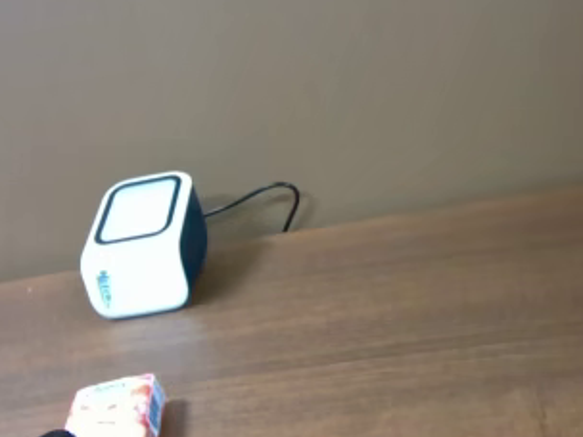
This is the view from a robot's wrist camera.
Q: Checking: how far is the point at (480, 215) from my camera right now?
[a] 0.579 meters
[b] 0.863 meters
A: [a] 0.579 meters
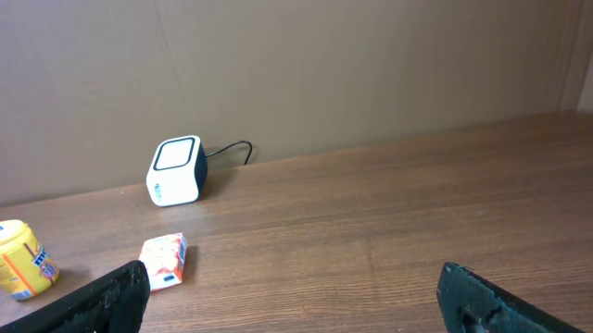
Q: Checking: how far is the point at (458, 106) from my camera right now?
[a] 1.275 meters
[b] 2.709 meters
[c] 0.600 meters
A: [c] 0.600 meters
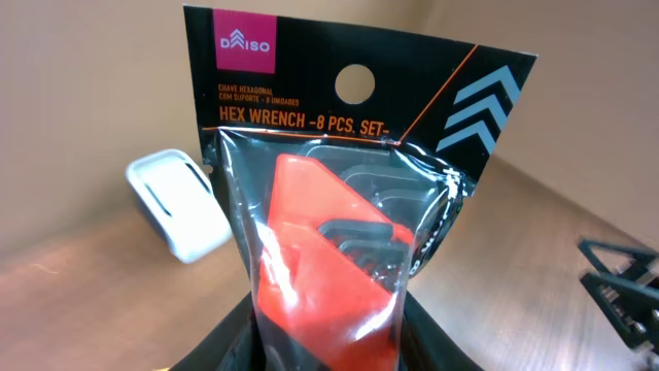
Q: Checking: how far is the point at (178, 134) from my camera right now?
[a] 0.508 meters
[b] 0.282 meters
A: [a] 0.508 meters
